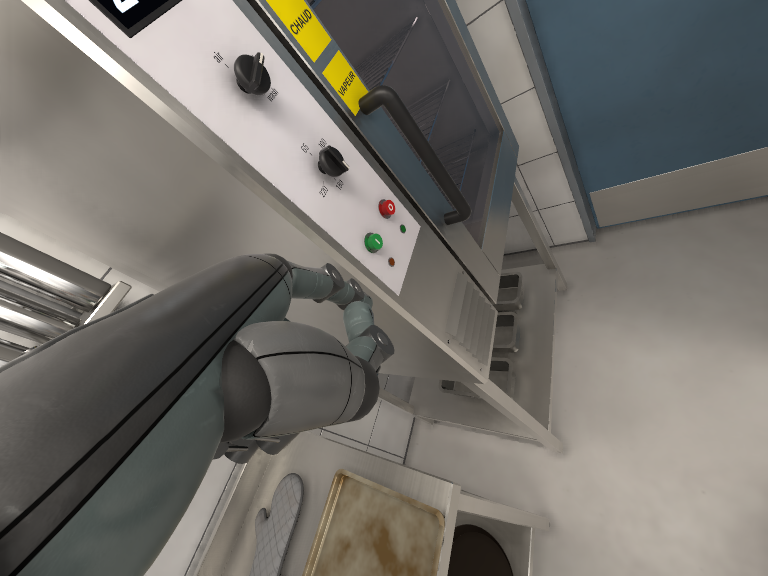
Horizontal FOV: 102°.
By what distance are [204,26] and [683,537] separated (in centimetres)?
165.2

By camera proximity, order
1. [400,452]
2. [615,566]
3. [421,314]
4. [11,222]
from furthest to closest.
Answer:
[400,452]
[615,566]
[11,222]
[421,314]

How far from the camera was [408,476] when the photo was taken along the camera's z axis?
744 mm

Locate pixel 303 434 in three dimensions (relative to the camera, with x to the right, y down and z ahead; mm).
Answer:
(-268, 487, 1040)

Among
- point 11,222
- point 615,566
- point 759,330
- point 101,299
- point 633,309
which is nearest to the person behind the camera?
point 101,299

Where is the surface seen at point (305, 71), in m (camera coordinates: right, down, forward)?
(-0.107, -0.295, 0.427)

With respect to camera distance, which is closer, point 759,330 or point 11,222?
point 11,222

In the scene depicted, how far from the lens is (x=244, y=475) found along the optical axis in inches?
39.70

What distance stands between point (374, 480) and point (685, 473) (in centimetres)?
105.8

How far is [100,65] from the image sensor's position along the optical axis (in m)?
0.26

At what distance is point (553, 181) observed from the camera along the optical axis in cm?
144.7

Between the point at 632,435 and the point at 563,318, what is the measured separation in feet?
1.83

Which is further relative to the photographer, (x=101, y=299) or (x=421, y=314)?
(x=101, y=299)

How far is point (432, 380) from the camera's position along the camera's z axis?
5.218ft

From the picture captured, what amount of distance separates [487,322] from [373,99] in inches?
20.08

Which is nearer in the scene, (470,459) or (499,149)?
(499,149)

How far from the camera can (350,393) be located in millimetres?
110

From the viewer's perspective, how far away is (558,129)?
1236mm

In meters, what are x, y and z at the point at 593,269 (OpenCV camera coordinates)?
(1.066, -0.094, 1.592)

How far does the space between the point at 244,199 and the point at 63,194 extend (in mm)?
380

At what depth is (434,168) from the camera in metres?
0.54

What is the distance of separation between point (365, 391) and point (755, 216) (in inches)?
77.39

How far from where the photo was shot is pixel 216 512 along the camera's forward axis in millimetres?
981
